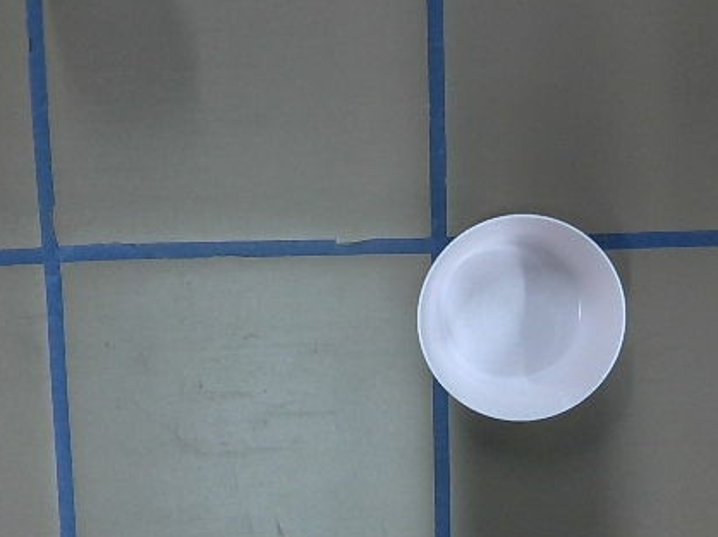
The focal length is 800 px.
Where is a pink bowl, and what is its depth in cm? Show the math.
Position in the image: (521, 316)
Opposite edges: (418, 318), (626, 318)
Span in the image = 626 − 418 = 208 px
Real span ≈ 11.9 cm
Depth = focal length × real span / span in the image = 800 × 11.9 / 208 = 45.8 cm
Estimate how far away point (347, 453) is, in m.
0.505
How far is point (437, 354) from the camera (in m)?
0.474
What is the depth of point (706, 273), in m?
0.496
